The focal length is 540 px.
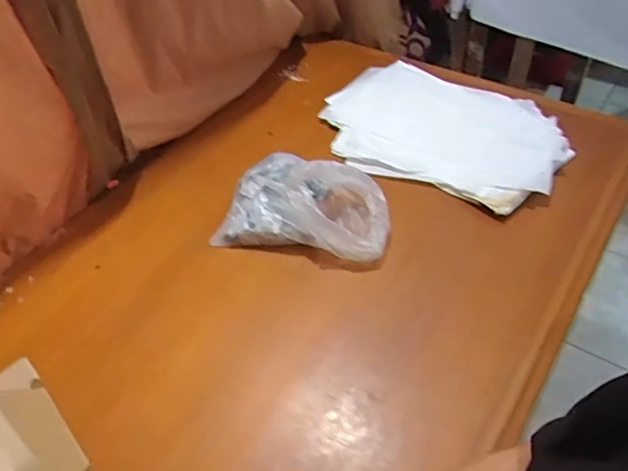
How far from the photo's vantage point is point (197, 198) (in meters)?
0.979

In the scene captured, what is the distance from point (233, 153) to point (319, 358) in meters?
0.483

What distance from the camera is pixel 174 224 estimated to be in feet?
3.034

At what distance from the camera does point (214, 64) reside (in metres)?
1.031

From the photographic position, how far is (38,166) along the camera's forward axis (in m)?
0.818

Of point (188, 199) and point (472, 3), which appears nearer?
point (188, 199)

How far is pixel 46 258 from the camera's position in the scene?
2.982 ft

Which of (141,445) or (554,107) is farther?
(554,107)

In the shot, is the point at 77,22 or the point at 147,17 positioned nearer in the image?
the point at 77,22

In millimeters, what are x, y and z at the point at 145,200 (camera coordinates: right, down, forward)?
(-299, -63, 954)

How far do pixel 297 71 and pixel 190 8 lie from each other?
0.309 m

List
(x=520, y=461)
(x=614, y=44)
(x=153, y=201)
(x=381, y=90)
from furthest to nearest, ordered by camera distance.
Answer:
(x=614, y=44)
(x=381, y=90)
(x=153, y=201)
(x=520, y=461)

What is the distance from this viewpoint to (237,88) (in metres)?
1.099

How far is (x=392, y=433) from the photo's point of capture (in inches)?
26.04

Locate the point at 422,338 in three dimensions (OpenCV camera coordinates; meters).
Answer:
(0.153, 0.145, 0.757)

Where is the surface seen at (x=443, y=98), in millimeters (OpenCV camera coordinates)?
(259, -276, 1078)

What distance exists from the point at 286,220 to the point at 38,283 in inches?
16.06

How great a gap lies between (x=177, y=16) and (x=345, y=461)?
75.8cm

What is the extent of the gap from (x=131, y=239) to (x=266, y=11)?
1.631 ft

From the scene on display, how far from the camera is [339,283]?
813 mm

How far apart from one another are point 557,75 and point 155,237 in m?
1.657

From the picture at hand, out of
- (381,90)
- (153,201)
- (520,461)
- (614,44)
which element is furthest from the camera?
(614,44)

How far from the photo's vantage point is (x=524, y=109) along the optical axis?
1.015 metres
